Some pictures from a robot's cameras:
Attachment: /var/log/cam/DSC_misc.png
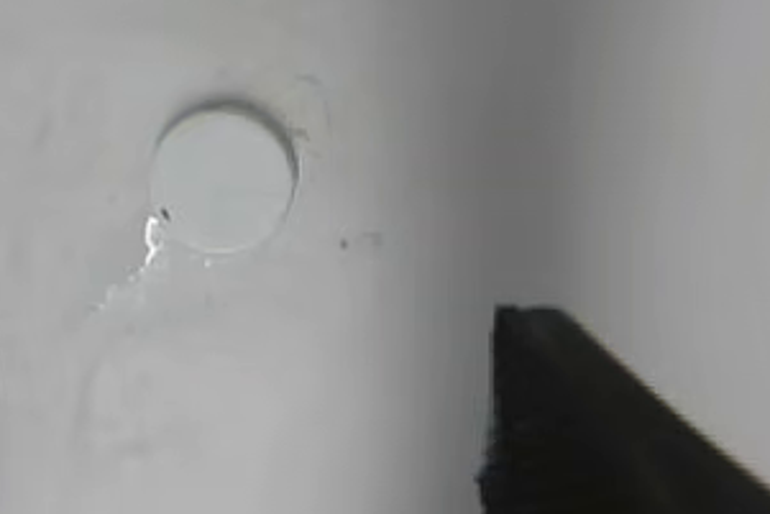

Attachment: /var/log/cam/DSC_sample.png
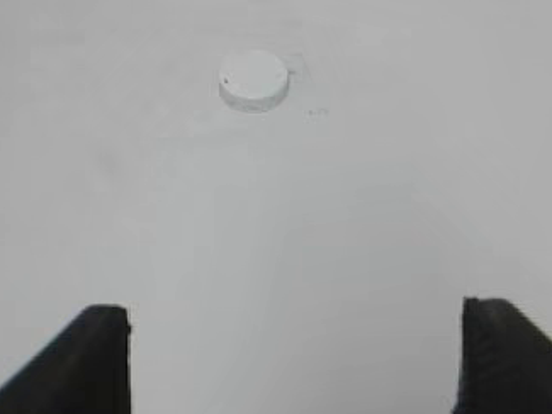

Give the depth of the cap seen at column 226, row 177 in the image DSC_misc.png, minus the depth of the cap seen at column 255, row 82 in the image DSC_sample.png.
-129 millimetres
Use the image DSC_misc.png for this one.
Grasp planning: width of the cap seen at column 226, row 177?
~38 millimetres
